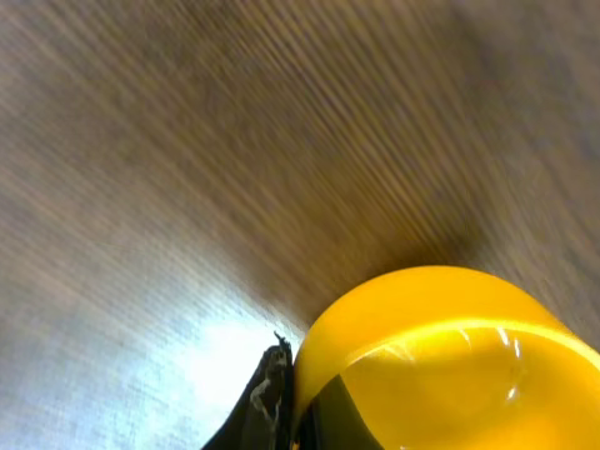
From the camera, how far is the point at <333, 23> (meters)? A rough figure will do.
approx. 0.08 meters
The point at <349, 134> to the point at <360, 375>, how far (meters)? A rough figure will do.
approx. 0.06 meters
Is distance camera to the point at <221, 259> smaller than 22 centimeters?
yes
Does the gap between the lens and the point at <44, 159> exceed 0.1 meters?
no
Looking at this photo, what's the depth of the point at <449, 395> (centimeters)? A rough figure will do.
approx. 11 centimeters
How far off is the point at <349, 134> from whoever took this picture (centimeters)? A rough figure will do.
approx. 9 centimeters
